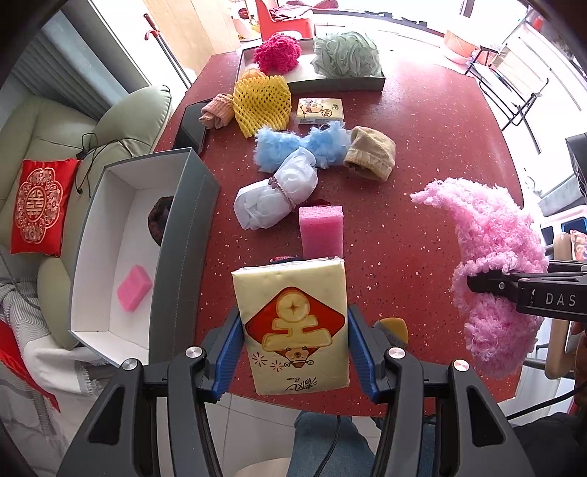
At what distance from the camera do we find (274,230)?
301 mm

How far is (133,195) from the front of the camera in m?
0.348

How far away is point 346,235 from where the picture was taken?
0.289 meters

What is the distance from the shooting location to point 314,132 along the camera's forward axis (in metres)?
0.272

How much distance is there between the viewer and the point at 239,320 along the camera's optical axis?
0.101 m

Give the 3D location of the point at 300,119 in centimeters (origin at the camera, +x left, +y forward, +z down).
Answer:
(-0.8, 32.2, -21.2)

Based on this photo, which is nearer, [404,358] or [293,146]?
[404,358]

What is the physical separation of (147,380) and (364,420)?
3.299ft

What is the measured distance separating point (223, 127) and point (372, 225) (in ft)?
1.038

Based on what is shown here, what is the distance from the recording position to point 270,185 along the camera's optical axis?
26.1 centimetres

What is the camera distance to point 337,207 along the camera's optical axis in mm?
234

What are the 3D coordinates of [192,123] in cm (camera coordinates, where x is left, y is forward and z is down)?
(20.7, 36.6, -25.4)

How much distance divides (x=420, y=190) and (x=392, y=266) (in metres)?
0.125

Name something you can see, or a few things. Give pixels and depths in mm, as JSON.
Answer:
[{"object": "tabletop", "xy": [422, 154], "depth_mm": 303}, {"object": "tissue pack", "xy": [294, 323], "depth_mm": 100}, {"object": "pink sponge", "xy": [134, 288], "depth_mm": 283}, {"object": "open grey box", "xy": [183, 235], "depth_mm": 246}]

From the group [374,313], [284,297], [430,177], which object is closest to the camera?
[284,297]

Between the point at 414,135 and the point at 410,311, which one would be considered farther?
the point at 414,135

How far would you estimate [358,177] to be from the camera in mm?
305

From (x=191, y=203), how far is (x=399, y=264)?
27.4 centimetres
